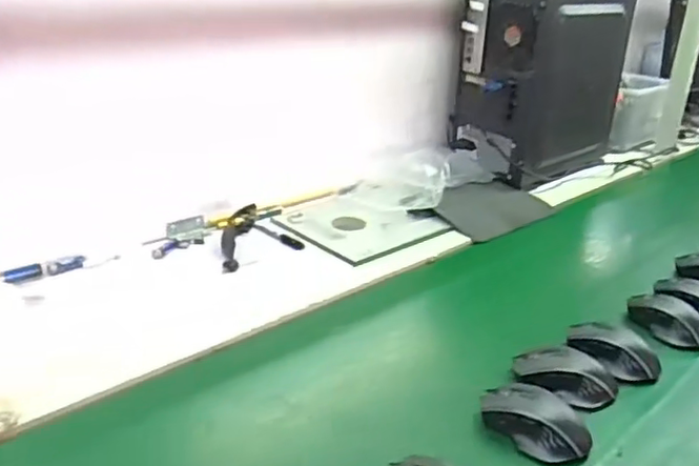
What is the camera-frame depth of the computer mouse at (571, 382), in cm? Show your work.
Edges: (516, 356), (614, 401)
Real span across the line of sight ≈ 12.1 cm
Span in pixels = sqrt((614 - 516)^2 + (401 - 356)^2) = 108 px
Focal length ≈ 660 px
Depth = focal length * real span / span in pixels = 660 * 12.1 / 108 = 73.9 cm
